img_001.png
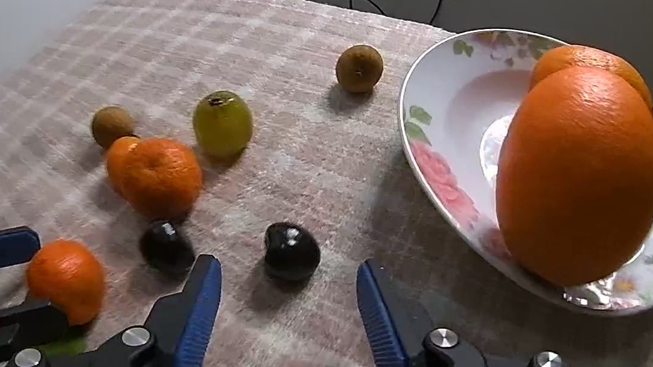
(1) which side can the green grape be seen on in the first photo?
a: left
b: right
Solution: a
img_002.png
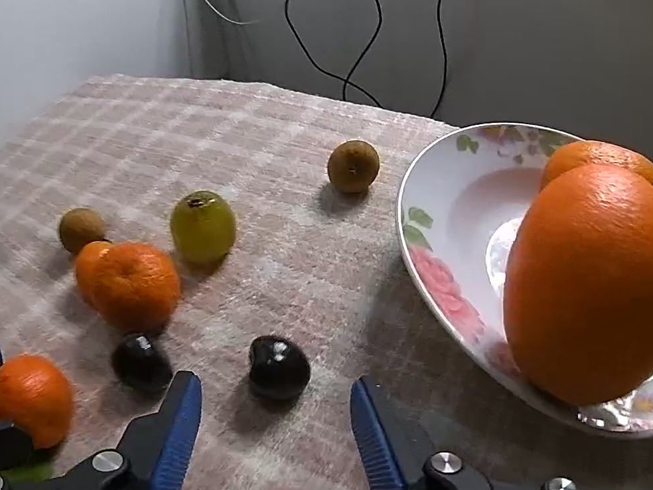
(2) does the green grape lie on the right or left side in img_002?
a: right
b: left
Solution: b
